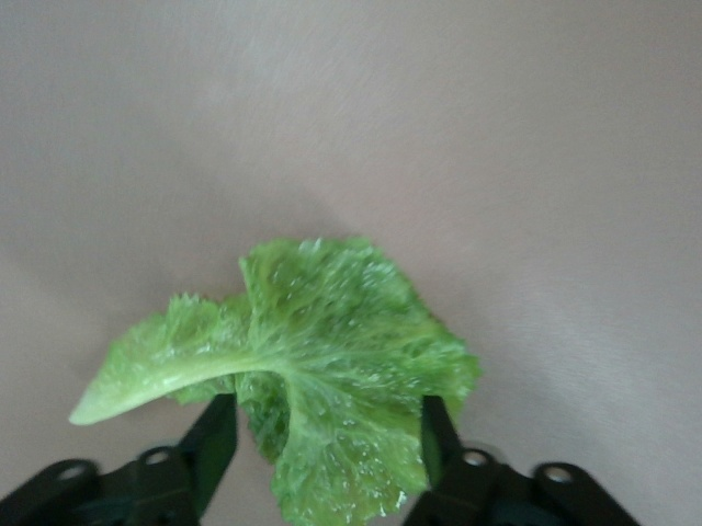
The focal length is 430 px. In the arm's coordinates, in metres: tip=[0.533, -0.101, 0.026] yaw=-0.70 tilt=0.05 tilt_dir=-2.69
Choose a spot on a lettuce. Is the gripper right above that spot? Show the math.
Lettuce: at (330, 351)
Where the gripper would land: (331, 407)
Offset right in the image ~ 0.000 m
Offset up in the image ~ 0.023 m
Image right, in the arm's axes = (cos(yaw), sin(yaw)) = (cos(-0.70), sin(-0.70)) = (0.765, -0.644)
Image up, in the arm's axes = (-sin(yaw), cos(yaw)) = (0.644, 0.765)
Move = offset right * image right + offset up * image up = 0.000 * (0.765, -0.644) + 0.023 * (0.644, 0.765) = (0.015, 0.018) m
Goal = tip + move = (0.533, -0.101) + (0.015, 0.018) = (0.548, -0.083) m
Distance to move = sqrt(0.015**2 + 0.018**2) = 0.023 m
Lined up (within 0.02 m)? 0.023 >= 0.02, so no
